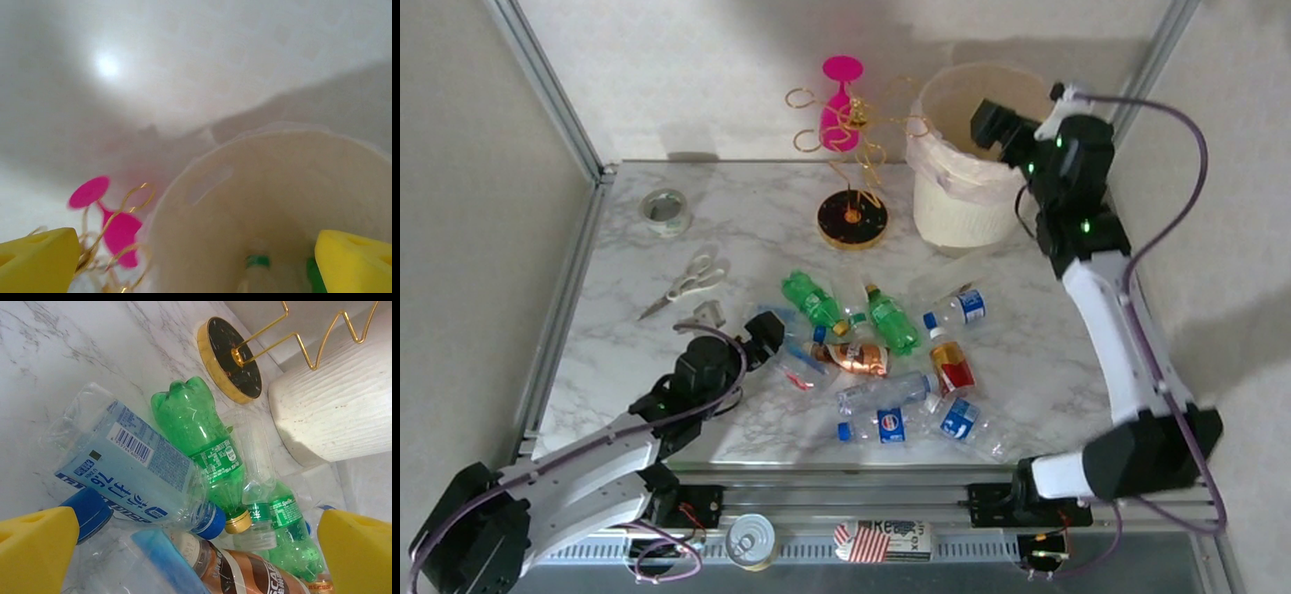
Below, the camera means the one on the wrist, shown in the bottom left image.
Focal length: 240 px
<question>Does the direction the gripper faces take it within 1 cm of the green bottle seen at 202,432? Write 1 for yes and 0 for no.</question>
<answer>0</answer>
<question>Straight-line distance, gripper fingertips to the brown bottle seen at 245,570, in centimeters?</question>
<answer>14.7 cm</answer>
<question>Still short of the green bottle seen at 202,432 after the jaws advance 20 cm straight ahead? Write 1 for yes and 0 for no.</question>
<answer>0</answer>
